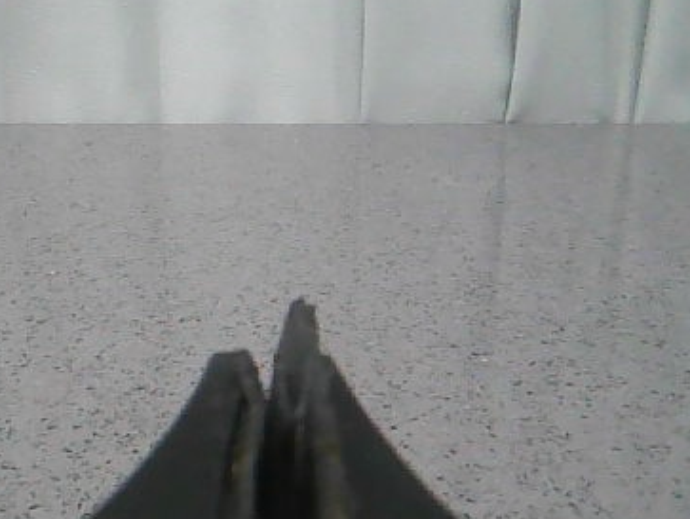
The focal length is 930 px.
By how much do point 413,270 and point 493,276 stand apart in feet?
0.12

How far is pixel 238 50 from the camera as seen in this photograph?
2.345ft

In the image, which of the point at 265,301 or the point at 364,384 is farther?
the point at 265,301

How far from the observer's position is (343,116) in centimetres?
74.0

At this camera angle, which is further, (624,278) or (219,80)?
(219,80)

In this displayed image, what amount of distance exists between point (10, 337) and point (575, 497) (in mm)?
226

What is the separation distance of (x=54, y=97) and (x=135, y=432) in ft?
1.54

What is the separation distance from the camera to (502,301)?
42.6cm

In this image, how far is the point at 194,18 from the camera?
702mm

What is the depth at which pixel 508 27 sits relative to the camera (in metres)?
0.72

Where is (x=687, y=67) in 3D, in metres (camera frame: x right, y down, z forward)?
(0.268, -0.152, 0.752)

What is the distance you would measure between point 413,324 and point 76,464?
0.16 m

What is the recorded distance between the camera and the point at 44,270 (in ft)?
1.46

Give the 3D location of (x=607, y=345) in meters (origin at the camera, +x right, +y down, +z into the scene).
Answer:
(0.105, 0.034, 0.387)

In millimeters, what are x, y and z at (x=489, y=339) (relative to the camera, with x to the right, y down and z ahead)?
(59, 32, 389)

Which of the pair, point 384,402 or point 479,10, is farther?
point 479,10

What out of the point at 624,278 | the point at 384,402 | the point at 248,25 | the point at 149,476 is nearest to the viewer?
the point at 149,476

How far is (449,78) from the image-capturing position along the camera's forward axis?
0.73m

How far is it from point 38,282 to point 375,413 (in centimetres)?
18.8

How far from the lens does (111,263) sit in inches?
17.93

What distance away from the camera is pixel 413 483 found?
91 millimetres

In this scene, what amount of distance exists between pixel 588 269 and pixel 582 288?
26mm

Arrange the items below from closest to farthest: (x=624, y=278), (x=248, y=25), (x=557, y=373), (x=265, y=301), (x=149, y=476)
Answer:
(x=149, y=476) → (x=557, y=373) → (x=265, y=301) → (x=624, y=278) → (x=248, y=25)
